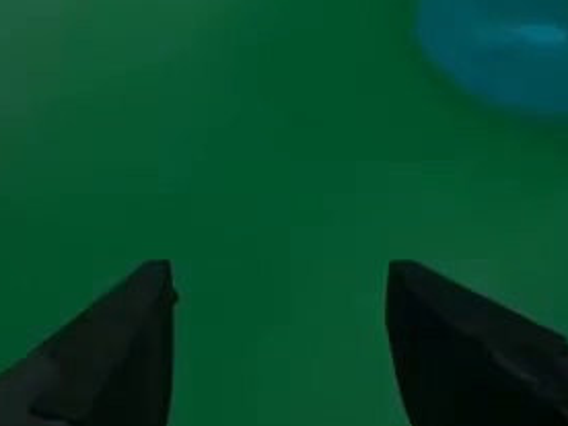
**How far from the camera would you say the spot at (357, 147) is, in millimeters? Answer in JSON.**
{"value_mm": 280}

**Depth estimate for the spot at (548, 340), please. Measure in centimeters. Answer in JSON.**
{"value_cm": 8}

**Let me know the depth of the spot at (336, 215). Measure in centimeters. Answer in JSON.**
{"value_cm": 26}

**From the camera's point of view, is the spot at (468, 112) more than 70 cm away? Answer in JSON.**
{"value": false}

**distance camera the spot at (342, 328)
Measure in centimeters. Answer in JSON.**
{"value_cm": 24}

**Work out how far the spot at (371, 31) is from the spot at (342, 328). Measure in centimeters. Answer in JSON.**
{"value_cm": 15}

